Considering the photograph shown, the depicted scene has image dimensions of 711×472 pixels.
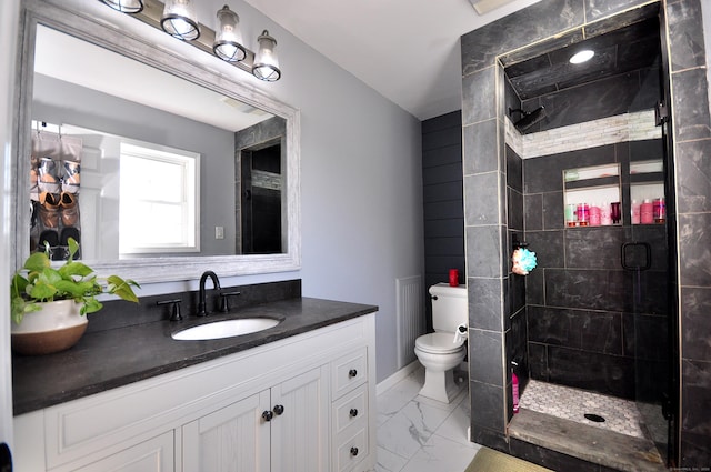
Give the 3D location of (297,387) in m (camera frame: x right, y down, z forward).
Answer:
(-0.22, 0.58, 1.19)

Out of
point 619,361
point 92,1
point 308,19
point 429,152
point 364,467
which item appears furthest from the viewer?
point 429,152

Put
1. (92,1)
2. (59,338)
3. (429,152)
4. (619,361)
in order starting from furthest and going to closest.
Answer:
(429,152)
(619,361)
(92,1)
(59,338)

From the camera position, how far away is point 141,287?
4.14 feet

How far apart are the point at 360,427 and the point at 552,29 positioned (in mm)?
2322

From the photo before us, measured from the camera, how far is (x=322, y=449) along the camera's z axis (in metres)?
1.28

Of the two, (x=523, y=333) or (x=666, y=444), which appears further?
(x=523, y=333)

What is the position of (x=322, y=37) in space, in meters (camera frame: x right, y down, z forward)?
(-0.21, -1.26, 1.96)

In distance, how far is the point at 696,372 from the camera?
53.6 inches

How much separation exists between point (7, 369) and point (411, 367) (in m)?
2.81

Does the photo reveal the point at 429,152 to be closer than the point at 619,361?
No

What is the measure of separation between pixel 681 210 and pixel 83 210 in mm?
2493

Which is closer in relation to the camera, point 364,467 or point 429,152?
point 364,467

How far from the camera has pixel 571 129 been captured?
2.42 meters

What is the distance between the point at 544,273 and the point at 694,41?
1626 mm

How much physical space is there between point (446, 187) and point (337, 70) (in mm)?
1511

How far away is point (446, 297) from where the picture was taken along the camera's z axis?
8.88ft

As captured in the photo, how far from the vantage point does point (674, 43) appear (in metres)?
1.42

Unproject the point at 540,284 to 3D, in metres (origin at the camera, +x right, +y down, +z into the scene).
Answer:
(1.51, 0.40, 2.52)

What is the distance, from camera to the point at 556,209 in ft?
8.07

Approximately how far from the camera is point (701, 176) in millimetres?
1364

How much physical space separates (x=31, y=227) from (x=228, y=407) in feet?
2.88

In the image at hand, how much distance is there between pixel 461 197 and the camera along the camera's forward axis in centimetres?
296
